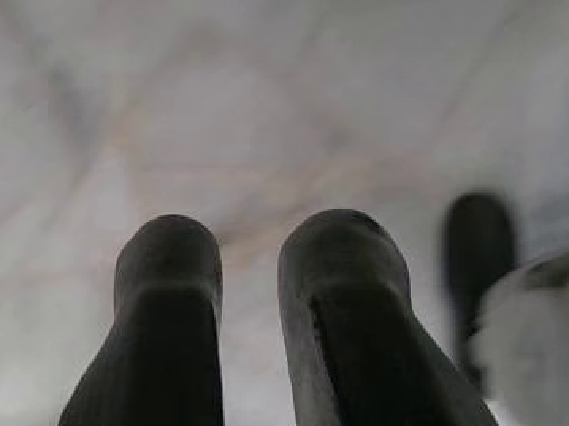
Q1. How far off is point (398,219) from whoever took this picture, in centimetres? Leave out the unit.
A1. 58.7

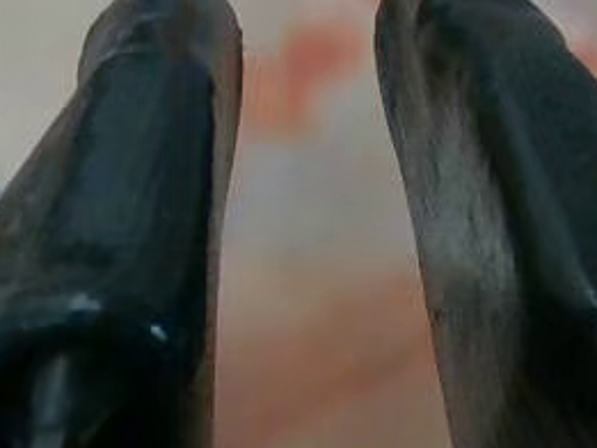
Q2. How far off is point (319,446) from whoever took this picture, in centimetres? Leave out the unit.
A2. 14.4

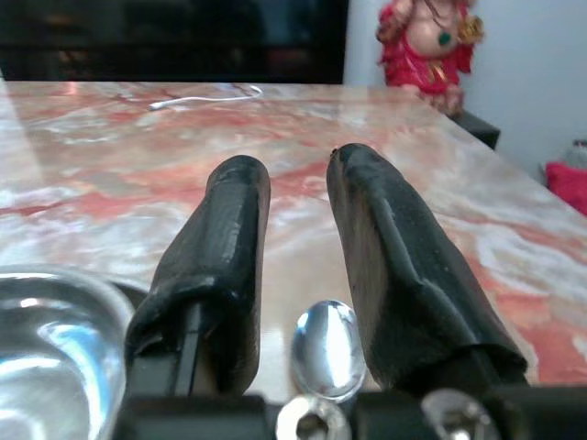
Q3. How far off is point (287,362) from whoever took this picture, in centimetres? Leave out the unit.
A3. 20.0

